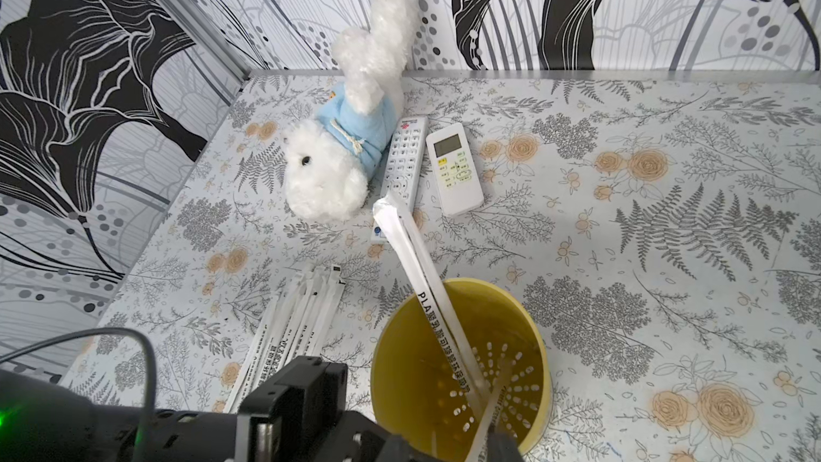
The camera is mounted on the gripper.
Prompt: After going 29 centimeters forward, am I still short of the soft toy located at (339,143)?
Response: yes

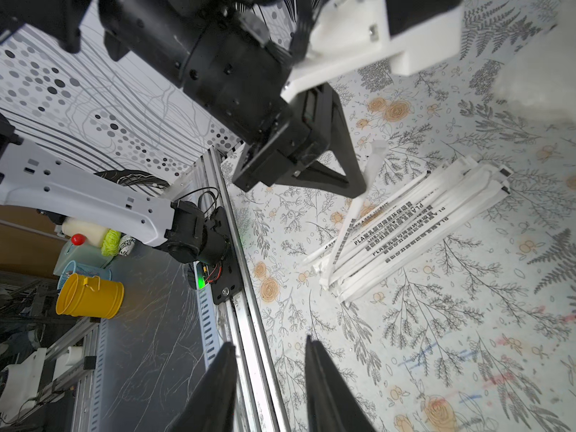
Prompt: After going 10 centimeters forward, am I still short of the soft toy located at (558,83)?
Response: yes

